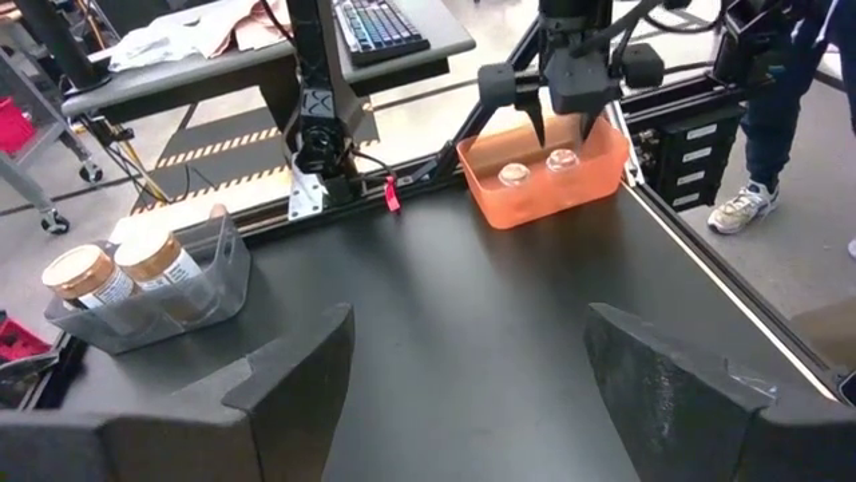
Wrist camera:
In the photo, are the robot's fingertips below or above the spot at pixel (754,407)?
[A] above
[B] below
[A] above
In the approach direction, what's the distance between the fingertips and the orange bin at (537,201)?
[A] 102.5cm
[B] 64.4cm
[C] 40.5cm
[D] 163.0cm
[C] 40.5cm
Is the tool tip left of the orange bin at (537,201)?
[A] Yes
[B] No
[A] Yes
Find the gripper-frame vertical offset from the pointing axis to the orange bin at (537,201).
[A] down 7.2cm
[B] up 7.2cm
[A] down 7.2cm
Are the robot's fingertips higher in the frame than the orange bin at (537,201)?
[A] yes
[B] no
[B] no
